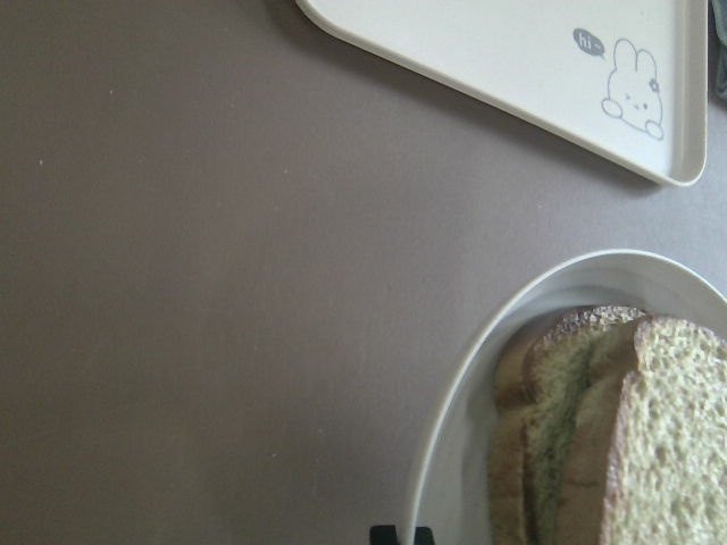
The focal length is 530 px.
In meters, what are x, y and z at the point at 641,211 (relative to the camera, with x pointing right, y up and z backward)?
(0.183, 0.042, -0.348)

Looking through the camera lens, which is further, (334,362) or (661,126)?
(661,126)

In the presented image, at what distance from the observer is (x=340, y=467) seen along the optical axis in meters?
0.238

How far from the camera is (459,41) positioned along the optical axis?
29.9 cm

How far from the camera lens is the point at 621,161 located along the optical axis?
33.4cm

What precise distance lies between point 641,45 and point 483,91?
0.540ft

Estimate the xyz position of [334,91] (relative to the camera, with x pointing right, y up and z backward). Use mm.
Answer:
(-15, 91, -261)

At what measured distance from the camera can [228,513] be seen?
0.707 ft

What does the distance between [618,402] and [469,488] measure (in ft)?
0.189

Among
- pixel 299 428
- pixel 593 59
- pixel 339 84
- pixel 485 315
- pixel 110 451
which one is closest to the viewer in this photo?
pixel 110 451

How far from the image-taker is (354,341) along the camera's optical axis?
24.9 cm

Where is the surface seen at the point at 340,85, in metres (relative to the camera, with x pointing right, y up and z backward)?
(-0.012, 0.094, -0.263)

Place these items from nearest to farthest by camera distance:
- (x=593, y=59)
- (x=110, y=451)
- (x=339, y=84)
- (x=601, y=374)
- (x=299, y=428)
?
(x=601, y=374), (x=110, y=451), (x=299, y=428), (x=339, y=84), (x=593, y=59)

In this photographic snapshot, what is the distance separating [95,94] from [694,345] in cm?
24.2

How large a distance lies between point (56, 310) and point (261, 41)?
14.9cm

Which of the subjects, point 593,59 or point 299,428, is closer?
point 299,428

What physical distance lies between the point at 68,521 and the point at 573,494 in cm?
17.4

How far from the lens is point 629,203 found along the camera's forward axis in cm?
34.5

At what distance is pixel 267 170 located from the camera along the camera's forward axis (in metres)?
0.241

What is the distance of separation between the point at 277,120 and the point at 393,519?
0.193m

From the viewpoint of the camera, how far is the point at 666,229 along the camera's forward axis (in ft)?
1.173

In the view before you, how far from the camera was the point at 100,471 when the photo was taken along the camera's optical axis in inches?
7.79

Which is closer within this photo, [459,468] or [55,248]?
[459,468]
